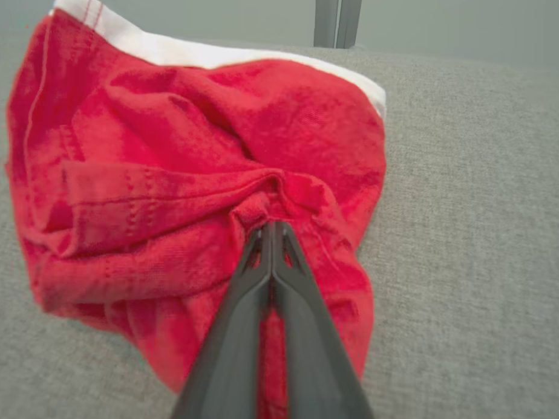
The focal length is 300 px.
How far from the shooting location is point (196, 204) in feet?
0.303

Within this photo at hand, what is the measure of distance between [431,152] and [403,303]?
9.0cm

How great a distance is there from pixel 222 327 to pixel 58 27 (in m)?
0.135

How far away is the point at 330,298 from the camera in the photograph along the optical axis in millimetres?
93

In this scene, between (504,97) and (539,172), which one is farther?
(504,97)

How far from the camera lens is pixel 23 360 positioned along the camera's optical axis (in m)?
0.098

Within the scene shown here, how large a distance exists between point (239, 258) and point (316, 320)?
3.0 centimetres

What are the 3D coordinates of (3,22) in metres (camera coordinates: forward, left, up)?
(0.650, 0.680, 0.464)

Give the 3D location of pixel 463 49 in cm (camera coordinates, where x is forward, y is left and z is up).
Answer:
(49.1, -30.1, 26.1)

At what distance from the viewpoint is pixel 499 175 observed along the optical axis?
0.505 feet

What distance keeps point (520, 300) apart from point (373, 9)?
517mm

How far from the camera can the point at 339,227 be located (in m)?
0.100

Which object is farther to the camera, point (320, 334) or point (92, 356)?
point (92, 356)

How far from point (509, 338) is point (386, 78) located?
18.1 centimetres

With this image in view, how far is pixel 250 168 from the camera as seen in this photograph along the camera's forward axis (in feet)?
0.348

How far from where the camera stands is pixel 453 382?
0.097 m

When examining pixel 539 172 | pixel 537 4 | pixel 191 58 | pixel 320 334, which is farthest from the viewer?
pixel 537 4

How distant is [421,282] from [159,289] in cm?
9.5

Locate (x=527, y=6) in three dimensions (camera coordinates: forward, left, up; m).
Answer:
(0.426, -0.359, 0.293)

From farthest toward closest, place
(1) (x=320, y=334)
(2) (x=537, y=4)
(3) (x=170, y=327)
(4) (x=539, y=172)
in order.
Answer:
(2) (x=537, y=4) > (4) (x=539, y=172) > (3) (x=170, y=327) > (1) (x=320, y=334)

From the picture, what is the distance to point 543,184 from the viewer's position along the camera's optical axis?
15.1 centimetres

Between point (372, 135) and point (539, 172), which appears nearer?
point (372, 135)

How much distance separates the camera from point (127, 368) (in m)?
0.097
